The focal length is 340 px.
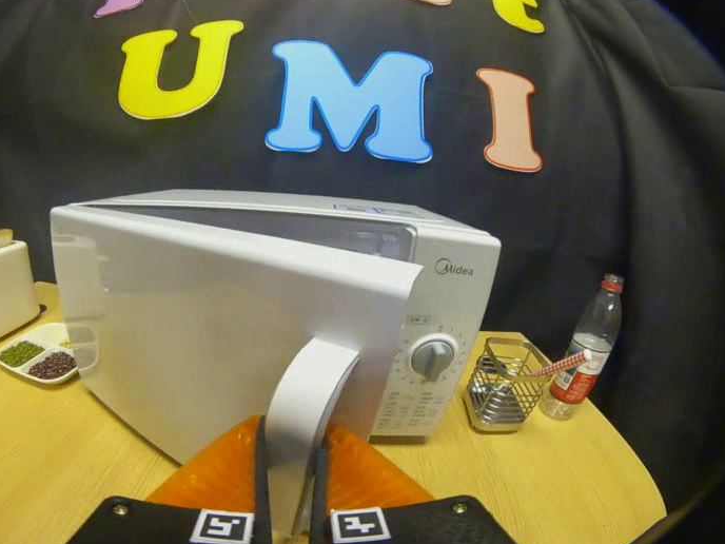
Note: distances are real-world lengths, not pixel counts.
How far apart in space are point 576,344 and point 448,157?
18.57 inches

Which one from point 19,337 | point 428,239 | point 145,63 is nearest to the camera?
point 428,239

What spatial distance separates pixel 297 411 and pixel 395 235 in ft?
0.556

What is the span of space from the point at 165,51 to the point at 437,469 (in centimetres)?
96.8

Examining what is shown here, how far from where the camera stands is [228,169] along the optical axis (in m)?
0.614

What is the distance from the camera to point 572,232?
0.684m

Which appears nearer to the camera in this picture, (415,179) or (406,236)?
(406,236)

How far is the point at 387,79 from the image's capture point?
0.602 meters

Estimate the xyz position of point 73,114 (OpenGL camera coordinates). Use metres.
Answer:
(-0.638, 0.446, -0.507)

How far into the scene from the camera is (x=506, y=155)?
2.159 ft

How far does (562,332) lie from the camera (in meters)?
0.743

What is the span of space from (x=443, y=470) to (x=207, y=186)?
2.176 feet

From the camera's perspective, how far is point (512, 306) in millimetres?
718

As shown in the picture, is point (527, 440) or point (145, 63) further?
point (145, 63)

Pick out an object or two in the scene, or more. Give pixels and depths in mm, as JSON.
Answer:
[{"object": "door handle", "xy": [311, 410], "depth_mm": 105}]

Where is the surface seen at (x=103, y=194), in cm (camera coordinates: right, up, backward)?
(-54.7, 20.5, -57.7)

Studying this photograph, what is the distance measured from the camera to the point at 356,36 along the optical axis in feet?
1.881

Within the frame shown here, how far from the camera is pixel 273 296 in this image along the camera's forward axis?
124mm
